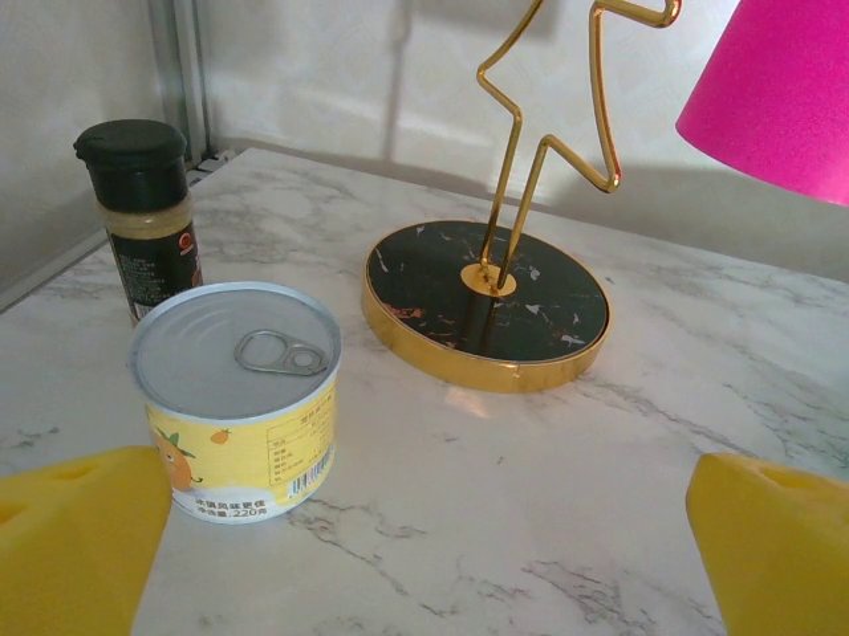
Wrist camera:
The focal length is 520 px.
Q: From the middle of the image, which direction, left or right, should a sideways sweep go so that it meets the dark-capped spice jar at column 139, row 212 on its way to the border?
A: left
Q: If the dark-capped spice jar at column 139, row 212 were pushed farther away from the gripper in the camera view, which side of the gripper would it end up on, left or right?
A: left
Q: Which is safer from a crop that removes the bottom part of the photo, the tin can at column 240, row 398 or the dark-capped spice jar at column 139, row 212?
A: the dark-capped spice jar
Q: Suppose a hand presses on the camera-view left side of the tin can at column 240, row 398 and shoves it sideways; will the tin can at column 240, row 398 go away from the gripper or toward the gripper?
A: toward the gripper
